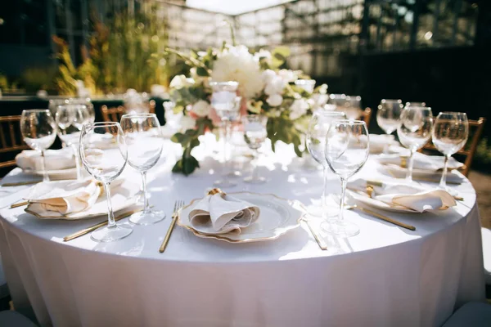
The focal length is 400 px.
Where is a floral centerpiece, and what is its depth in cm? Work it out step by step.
Position in the image: (252, 90)
Edges: (173, 100), (326, 90)
Size in the image = sqrt((326 - 173)^2 + (100 - 90)^2) = 153 px
Real size ≈ 45.6 cm
Depth = focal length * real size / size in the image = 400 * 45.6 / 153 = 119.2 cm
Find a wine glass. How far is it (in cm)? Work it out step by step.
Position in the image: (105, 169)
Edges: (101, 123), (111, 241)
Size in the image = sqrt((111 - 101)^2 + (241 - 123)^2) = 118 px
Real size ≈ 22.2 cm
Depth = focal length * real size / size in the image = 400 * 22.2 / 118 = 75.3 cm
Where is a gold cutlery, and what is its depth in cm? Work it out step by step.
Position in the image: (98, 226)
Edges: (63, 240), (142, 208)
Size in the image = sqrt((142 - 63)^2 + (240 - 208)^2) = 85 px
Real size ≈ 15.9 cm
Depth = focal length * real size / size in the image = 400 * 15.9 / 85 = 74.8 cm
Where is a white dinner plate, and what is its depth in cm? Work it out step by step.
Position in the image: (263, 226)
Edges: (179, 225), (304, 213)
Size in the image = sqrt((304 - 179)^2 + (225 - 213)^2) = 126 px
Real size ≈ 24.2 cm
Depth = focal length * real size / size in the image = 400 * 24.2 / 126 = 76.8 cm
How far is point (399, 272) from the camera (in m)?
0.72
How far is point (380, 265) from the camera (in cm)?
70.5
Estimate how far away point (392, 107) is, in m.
1.35
